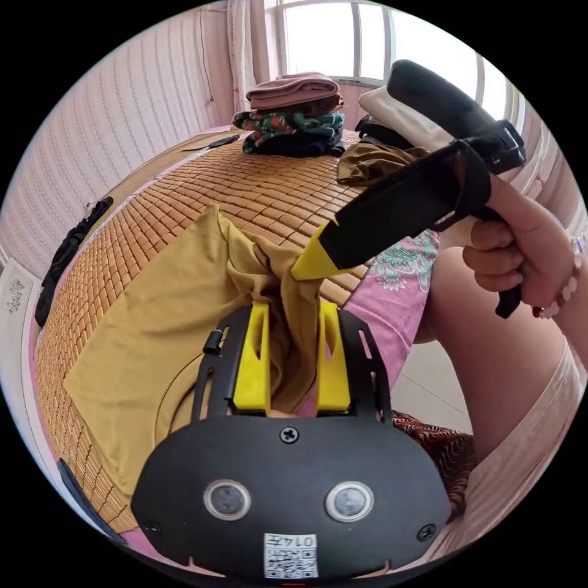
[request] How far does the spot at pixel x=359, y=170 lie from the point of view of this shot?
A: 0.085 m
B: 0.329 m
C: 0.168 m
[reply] B: 0.329 m
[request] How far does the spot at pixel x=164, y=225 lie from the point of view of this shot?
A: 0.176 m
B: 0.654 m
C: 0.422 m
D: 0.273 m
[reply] D: 0.273 m
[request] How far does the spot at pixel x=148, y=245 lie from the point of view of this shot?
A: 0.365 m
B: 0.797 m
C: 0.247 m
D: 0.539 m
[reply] C: 0.247 m
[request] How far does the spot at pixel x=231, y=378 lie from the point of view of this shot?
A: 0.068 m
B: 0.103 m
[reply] A: 0.068 m
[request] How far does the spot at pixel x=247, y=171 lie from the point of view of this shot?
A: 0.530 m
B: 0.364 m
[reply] B: 0.364 m
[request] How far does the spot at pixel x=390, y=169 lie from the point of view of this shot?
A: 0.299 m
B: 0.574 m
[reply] A: 0.299 m
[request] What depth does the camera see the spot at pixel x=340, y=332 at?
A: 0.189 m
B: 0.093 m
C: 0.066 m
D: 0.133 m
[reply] B: 0.093 m
